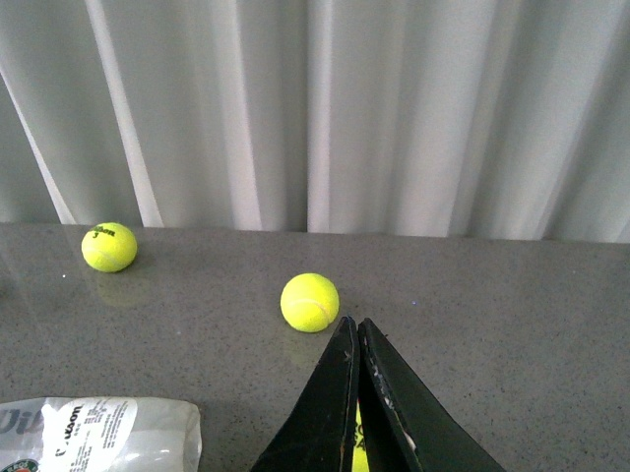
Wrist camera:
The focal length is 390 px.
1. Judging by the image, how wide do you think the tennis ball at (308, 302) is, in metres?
0.067 m
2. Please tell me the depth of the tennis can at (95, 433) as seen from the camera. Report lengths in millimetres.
262 mm
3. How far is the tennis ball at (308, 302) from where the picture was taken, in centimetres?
42.8 cm
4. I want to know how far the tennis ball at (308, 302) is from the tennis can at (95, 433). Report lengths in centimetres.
22.6 cm
